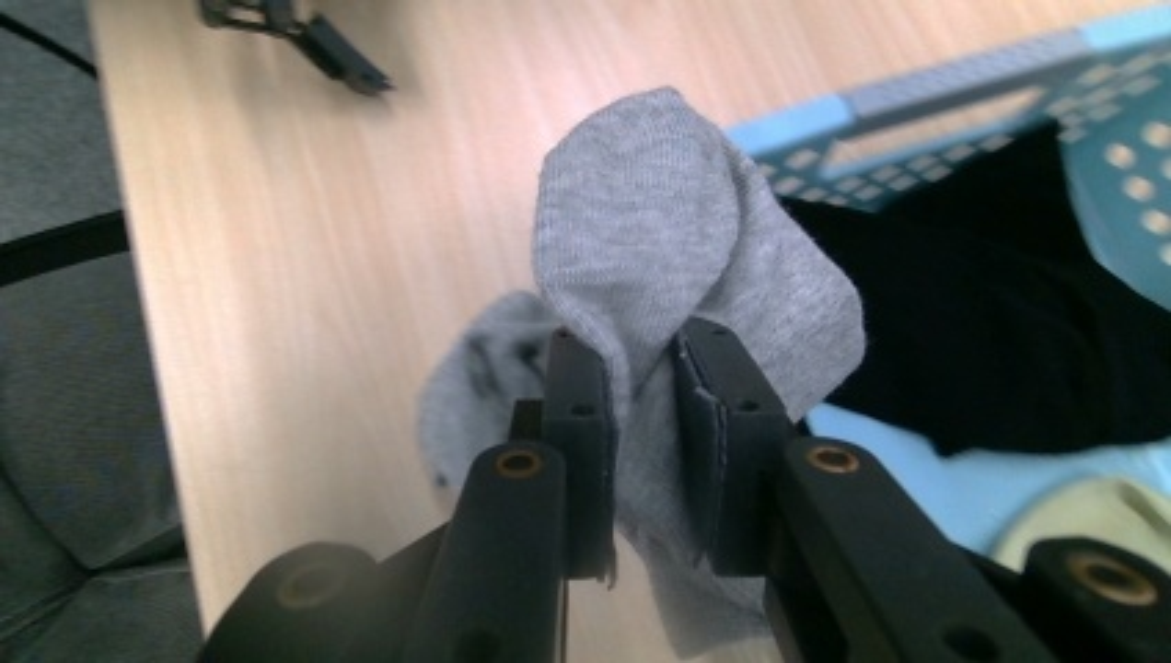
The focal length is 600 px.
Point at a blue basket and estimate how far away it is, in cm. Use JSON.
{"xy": [1086, 75], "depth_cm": 18.9}
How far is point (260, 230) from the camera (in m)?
0.260
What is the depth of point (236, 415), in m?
0.244
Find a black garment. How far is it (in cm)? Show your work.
Pixel: (1017, 360)
Endpoints: (957, 173), (1020, 448)
Size in the image = sqrt((1020 - 957)^2 + (448 - 173)^2) = 282 px
Real size ≈ 10.9 cm
Depth = focal length * real size / size in the image = 600 * 10.9 / 282 = 23.2 cm
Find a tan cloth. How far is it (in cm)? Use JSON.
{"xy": [1103, 506], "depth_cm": 22.8}
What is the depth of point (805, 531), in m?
0.063
